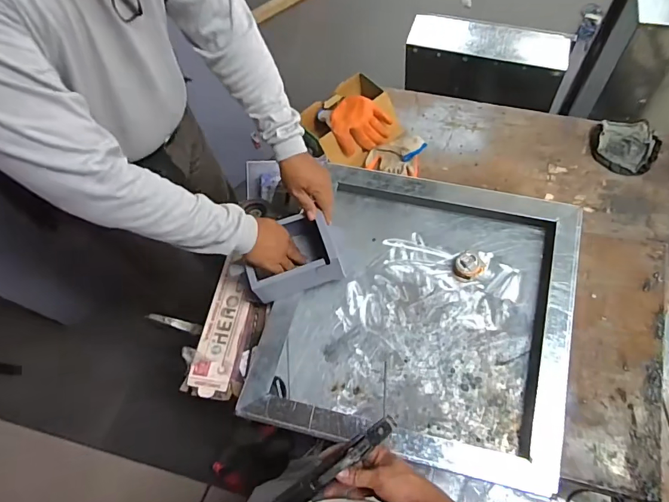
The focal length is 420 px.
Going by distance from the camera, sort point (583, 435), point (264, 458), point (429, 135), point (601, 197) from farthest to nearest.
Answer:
point (264, 458) > point (429, 135) > point (601, 197) > point (583, 435)

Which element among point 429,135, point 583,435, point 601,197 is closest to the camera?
point 583,435

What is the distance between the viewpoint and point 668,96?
154.2 centimetres

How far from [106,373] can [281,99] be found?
1.95m

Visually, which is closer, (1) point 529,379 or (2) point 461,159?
(1) point 529,379

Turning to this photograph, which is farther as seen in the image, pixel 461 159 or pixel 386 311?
pixel 461 159

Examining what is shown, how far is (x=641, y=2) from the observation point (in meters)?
1.24

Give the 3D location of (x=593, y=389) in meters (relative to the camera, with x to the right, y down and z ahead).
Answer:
(0.522, 0.278, 0.786)

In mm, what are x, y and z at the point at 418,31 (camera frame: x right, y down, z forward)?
(285, -721, 1438)

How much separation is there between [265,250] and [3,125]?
41.2 centimetres

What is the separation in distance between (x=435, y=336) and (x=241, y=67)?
64.3cm

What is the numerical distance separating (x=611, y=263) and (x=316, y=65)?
2151 millimetres

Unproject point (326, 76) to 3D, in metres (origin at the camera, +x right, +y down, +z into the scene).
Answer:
(-0.032, -1.018, 2.592)

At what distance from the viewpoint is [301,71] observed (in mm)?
2567

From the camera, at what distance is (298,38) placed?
2.56 meters

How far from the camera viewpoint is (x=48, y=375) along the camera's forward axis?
2107 mm

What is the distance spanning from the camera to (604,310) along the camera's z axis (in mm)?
842

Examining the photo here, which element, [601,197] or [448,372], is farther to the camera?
[601,197]

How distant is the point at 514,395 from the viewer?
2.654 feet

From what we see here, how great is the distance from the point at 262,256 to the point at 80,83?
375mm

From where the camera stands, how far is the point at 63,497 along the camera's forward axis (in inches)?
78.69

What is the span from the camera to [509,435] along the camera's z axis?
0.78 metres

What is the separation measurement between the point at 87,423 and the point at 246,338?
170.3cm
